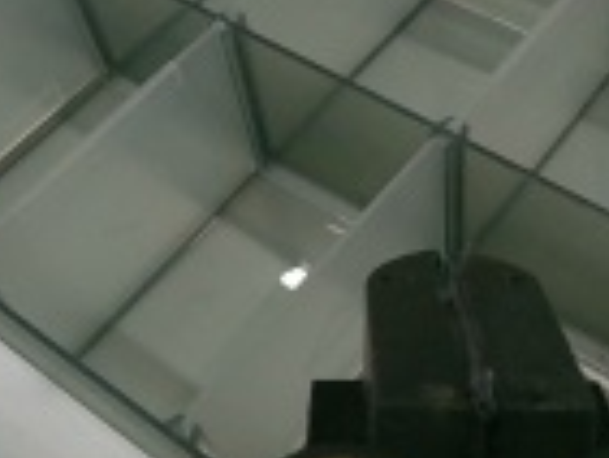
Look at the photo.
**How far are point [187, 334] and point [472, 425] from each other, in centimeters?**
11.3 centimeters

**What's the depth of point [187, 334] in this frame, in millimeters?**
181 millimeters

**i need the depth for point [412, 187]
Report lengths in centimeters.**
14.7 centimeters

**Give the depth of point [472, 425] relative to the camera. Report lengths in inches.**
2.9 inches

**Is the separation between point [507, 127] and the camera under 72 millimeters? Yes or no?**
no

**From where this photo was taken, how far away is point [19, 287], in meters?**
0.159 meters

